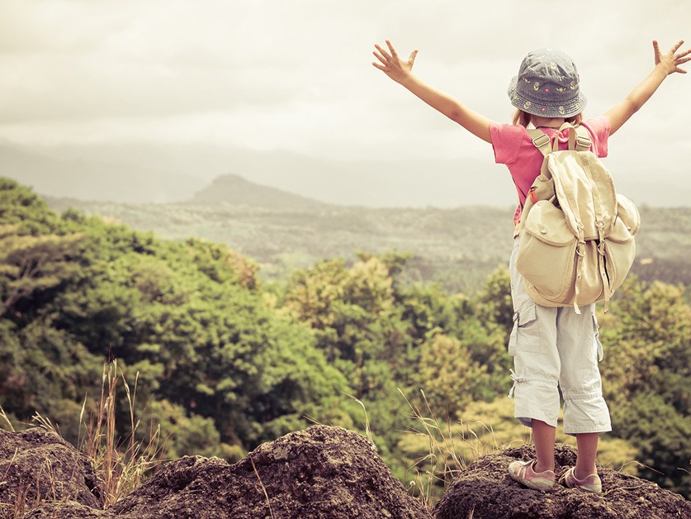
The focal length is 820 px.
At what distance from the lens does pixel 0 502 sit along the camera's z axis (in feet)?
9.25

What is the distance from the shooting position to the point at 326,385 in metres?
29.6

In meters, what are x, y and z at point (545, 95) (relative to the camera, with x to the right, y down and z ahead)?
(0.80, -0.66, 3.28)

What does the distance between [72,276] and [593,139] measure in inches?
995

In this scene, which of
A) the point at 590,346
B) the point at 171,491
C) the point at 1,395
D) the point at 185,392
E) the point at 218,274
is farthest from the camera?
the point at 218,274

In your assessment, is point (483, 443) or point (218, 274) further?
point (218, 274)

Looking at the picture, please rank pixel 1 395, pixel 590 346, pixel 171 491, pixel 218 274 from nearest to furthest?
pixel 171 491 → pixel 590 346 → pixel 1 395 → pixel 218 274

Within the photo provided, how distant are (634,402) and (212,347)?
16066 mm

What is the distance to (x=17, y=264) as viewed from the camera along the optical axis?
1016 inches

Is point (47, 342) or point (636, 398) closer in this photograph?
point (47, 342)

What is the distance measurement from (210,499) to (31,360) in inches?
900

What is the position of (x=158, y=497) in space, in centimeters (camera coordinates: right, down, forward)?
(-60, 76, 264)

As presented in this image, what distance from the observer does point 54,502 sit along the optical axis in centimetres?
263

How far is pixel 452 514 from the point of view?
2.93m

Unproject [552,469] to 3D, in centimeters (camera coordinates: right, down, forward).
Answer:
(76, 77, 300)

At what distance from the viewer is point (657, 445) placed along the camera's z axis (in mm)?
27702

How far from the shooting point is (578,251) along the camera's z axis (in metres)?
2.98

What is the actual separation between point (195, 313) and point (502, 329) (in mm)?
20142

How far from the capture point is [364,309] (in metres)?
43.8

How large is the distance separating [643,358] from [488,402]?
7063 mm

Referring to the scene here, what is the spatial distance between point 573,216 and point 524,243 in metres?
0.20

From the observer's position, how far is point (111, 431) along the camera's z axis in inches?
135

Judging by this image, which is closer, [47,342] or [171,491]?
[171,491]
